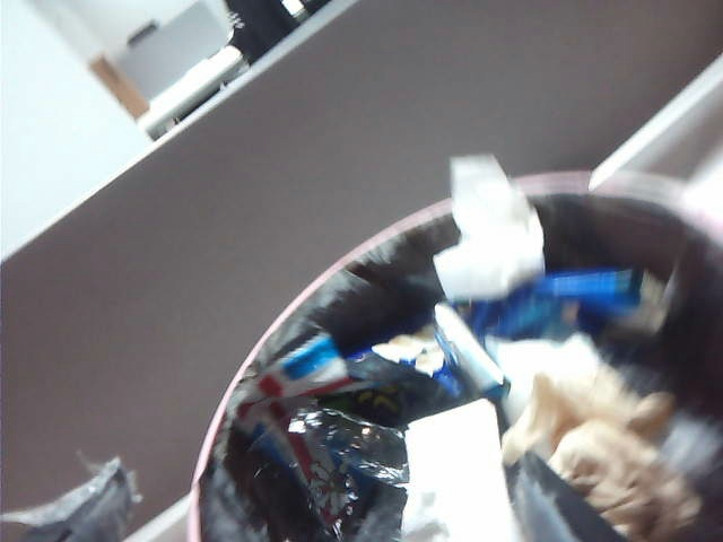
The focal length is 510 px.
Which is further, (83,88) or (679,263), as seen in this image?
(83,88)

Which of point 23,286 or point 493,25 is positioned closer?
point 23,286

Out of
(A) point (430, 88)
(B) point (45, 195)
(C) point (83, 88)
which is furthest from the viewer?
(C) point (83, 88)

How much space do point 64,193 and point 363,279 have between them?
175.5 cm

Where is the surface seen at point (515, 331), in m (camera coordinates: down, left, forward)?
(0.028, -0.068, 0.240)

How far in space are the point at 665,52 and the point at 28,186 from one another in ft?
5.707

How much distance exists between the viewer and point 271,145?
0.449m

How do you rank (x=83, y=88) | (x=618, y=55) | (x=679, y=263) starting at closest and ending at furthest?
(x=679, y=263)
(x=618, y=55)
(x=83, y=88)

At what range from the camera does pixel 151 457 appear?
1.712 ft

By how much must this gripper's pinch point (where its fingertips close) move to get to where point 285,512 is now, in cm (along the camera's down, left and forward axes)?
(7.0, 2.9, 13.7)

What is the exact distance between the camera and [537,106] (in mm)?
549

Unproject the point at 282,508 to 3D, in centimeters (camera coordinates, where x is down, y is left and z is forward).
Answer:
(10.7, 4.0, 23.3)

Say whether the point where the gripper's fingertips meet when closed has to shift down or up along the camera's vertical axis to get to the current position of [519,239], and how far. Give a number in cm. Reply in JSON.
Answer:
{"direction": "up", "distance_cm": 5.4}

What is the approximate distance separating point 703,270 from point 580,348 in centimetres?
5.4

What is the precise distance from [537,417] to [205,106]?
372 millimetres

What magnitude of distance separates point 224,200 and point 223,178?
0.062 feet

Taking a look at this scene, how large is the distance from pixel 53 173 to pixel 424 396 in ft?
6.051

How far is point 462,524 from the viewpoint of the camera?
0.543ft

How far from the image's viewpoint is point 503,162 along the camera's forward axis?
55.9 cm

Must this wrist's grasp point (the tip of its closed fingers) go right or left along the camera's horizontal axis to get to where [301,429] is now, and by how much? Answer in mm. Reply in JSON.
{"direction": "left", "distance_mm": 22}

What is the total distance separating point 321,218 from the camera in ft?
1.624

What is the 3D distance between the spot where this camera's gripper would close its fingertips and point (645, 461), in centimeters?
10.7

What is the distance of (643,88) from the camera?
1.984 ft

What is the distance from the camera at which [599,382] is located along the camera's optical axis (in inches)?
7.48

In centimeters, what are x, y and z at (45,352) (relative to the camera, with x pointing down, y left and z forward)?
(6.9, 27.6, 43.8)

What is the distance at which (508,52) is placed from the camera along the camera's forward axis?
0.510m

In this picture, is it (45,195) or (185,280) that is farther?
(45,195)
